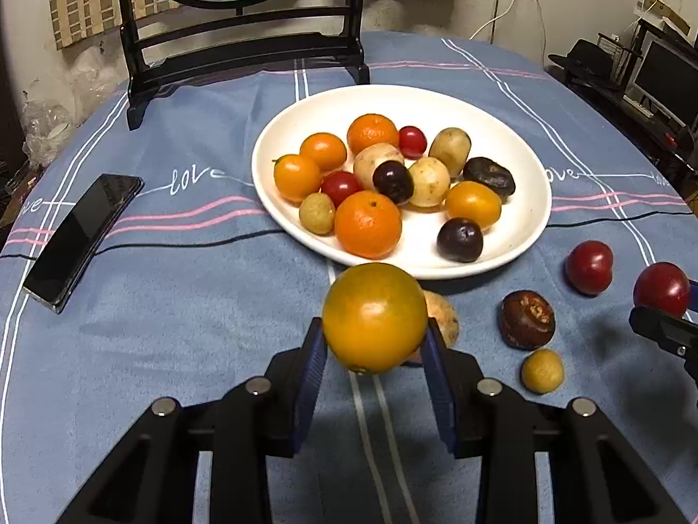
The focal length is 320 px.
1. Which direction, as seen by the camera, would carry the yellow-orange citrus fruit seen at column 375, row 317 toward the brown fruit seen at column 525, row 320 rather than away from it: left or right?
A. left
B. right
B.
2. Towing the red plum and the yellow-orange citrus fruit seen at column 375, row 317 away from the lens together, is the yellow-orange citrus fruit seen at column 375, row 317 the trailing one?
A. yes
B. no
A.
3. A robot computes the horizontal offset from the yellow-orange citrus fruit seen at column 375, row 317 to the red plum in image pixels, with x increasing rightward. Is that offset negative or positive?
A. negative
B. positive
B.
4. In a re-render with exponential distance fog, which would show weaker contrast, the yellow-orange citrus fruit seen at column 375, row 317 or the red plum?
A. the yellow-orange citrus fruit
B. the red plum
B.
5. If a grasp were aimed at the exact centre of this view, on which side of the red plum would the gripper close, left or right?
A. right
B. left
B.
